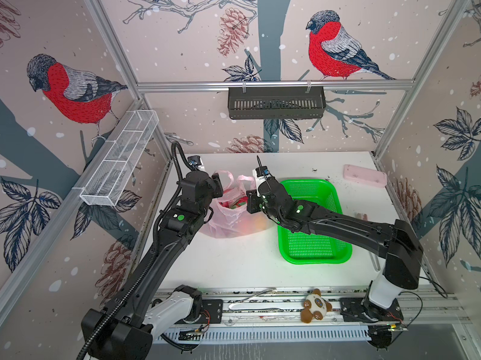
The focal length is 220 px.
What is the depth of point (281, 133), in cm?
120.8
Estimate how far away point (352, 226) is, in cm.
50.2
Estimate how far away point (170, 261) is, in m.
0.534
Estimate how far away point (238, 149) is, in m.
1.276
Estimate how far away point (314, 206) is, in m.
0.577
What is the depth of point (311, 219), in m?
0.547
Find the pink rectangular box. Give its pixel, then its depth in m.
(370, 176), 1.108 m
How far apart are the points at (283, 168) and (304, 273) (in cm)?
54.6
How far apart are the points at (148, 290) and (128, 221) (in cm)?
53.2
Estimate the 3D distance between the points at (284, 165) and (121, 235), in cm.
81.1
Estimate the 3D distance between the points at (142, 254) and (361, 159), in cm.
116.8
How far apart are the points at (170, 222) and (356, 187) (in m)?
0.909
